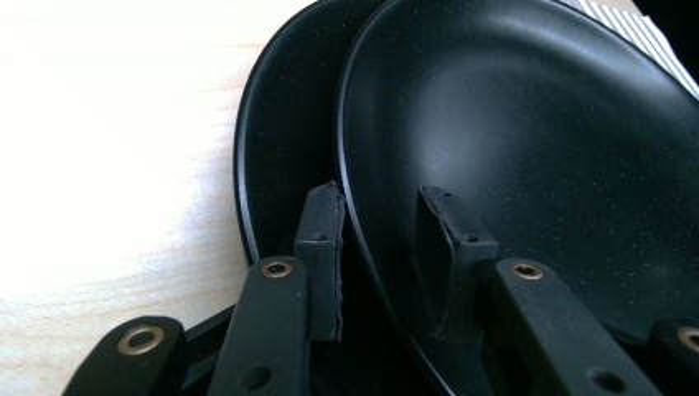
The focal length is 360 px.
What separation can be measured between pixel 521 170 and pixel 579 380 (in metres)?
0.137

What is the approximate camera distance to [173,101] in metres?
0.140

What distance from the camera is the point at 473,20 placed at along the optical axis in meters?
0.177

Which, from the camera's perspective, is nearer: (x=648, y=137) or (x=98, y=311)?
(x=98, y=311)

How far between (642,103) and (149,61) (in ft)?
0.784

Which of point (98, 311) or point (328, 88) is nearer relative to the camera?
point (98, 311)

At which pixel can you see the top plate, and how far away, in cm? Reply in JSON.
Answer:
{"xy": [534, 149], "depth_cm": 17.3}

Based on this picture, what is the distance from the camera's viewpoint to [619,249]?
16.6 centimetres

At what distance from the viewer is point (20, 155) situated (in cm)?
11.1

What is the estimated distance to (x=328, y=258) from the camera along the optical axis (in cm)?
7.5

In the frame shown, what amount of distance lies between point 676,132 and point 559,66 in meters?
0.067

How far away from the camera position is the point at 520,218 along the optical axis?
0.512 feet

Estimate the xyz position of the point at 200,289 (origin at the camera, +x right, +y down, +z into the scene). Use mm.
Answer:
(-48, 30, 117)

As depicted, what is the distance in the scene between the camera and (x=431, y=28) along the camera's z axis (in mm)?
166

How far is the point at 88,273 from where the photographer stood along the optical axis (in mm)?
106

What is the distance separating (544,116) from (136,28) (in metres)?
0.193

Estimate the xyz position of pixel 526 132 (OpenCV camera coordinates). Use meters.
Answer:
(0.088, -0.032, 0.174)

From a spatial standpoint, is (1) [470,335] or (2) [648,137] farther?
(2) [648,137]
